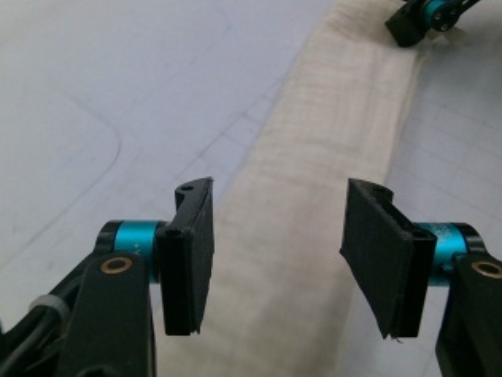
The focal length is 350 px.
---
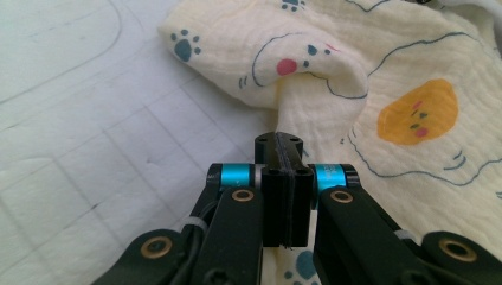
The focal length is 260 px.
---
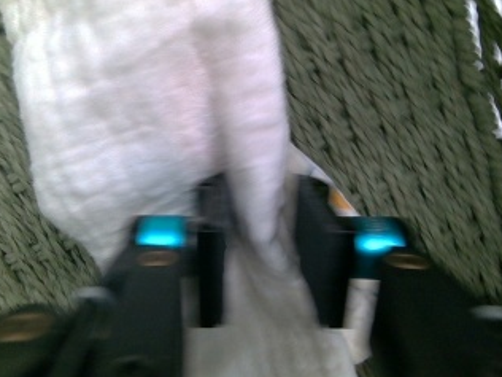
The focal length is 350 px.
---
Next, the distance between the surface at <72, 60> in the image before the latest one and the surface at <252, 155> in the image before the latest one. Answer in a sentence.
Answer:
The direct distance between the surface at <72, 60> in the image before the latest one and the surface at <252, 155> in the image before the latest one works out to 0.092 m.
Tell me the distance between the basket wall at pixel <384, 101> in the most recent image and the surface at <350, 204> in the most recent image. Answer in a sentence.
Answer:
The basket wall at pixel <384, 101> in the most recent image and the surface at <350, 204> in the most recent image sit about 0.037 m from each other.
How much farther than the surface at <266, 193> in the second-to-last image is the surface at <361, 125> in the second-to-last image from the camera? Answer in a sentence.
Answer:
The surface at <361, 125> in the second-to-last image sits deeper in the scene than the surface at <266, 193> in the second-to-last image, by 0.061 m.
